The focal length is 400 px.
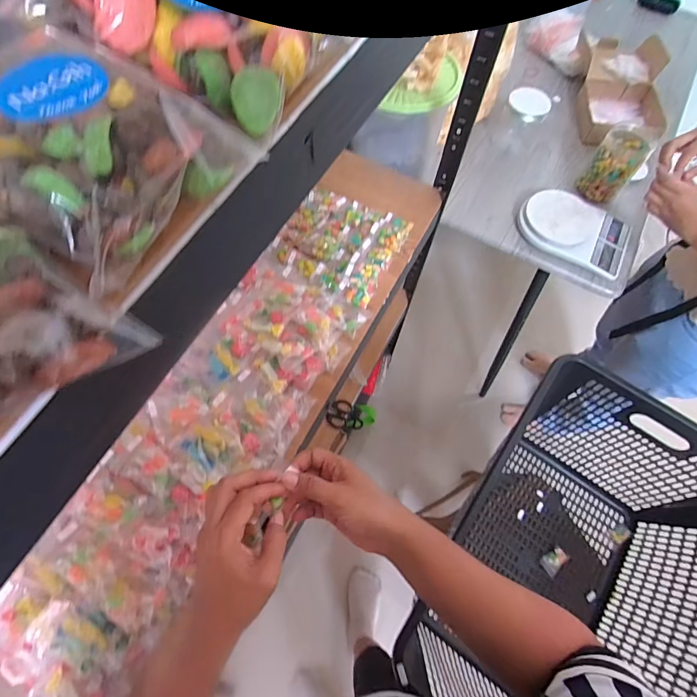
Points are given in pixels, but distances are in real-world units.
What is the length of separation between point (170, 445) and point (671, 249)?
883 mm

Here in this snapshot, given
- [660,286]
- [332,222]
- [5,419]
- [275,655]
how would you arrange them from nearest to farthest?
[5,419], [332,222], [660,286], [275,655]

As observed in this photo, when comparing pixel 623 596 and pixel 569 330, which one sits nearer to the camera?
pixel 623 596

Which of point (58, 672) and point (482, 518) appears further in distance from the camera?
point (482, 518)

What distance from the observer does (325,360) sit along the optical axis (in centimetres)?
57.4

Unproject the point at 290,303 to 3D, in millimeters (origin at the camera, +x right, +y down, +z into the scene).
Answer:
(-85, -67, 585)

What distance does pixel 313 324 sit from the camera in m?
0.576

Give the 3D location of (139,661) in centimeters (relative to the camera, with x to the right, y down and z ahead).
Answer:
(-22.9, 34.2, 43.6)

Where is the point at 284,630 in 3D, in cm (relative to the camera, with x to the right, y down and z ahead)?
(-17.6, 77.3, 109.5)

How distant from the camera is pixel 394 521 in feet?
1.204

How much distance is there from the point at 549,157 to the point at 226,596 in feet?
3.207

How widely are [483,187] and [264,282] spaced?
1.745 feet

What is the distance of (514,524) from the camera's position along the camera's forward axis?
2.711 feet

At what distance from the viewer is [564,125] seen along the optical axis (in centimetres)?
90.7

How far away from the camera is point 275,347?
0.551 m

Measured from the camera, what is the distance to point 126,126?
0.370 ft

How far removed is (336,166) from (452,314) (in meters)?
0.846

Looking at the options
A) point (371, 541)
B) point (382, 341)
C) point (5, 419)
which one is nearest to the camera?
point (5, 419)

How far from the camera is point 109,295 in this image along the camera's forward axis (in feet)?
0.353

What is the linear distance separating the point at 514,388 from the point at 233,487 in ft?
3.723

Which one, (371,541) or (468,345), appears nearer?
(371,541)

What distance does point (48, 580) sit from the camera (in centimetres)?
43.2

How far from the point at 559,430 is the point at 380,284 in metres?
0.490
